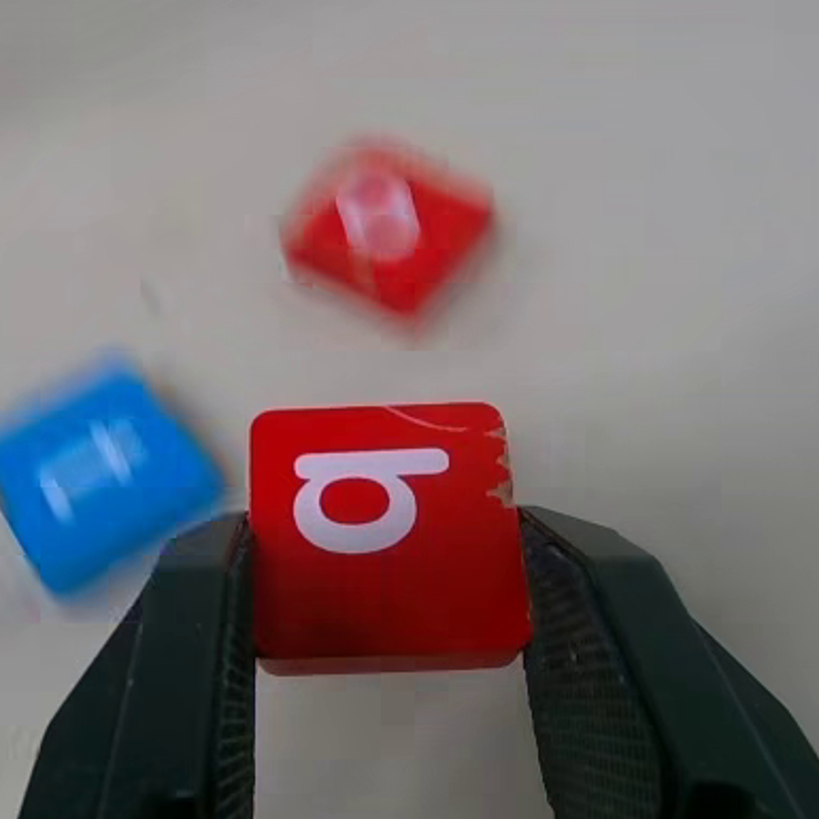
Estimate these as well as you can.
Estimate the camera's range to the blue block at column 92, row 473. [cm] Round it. 13 cm
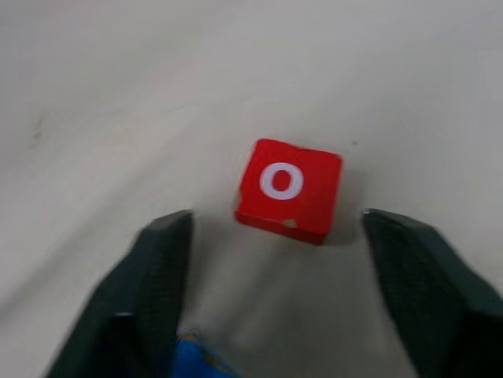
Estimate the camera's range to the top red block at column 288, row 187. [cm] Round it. 10 cm
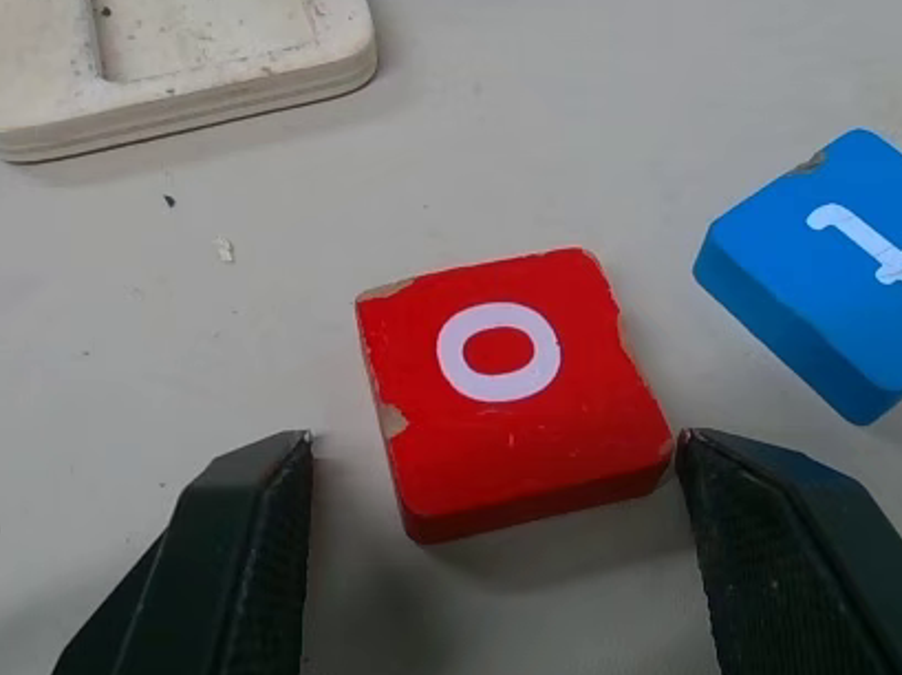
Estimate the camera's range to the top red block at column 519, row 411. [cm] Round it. 10 cm
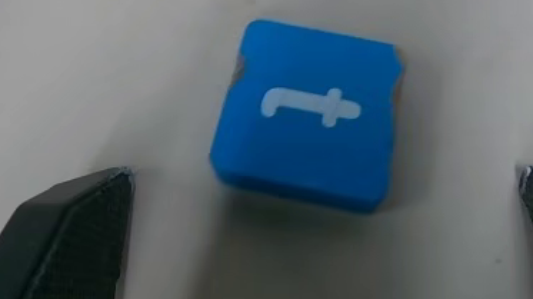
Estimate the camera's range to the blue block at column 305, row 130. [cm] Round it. 9 cm
